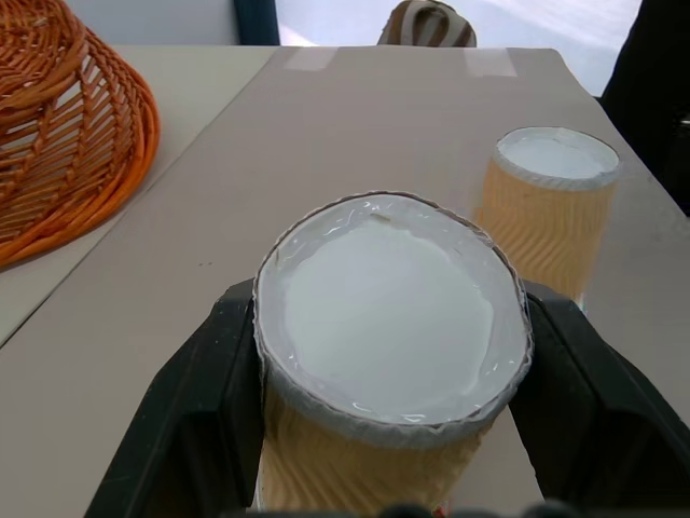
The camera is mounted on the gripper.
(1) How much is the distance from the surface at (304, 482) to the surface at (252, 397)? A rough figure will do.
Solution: 2 cm
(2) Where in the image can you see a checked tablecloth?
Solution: can't see any checked tablecloth
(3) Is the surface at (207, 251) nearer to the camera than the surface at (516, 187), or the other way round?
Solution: the surface at (516, 187)
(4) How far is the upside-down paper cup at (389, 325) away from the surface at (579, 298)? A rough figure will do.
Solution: 17 cm
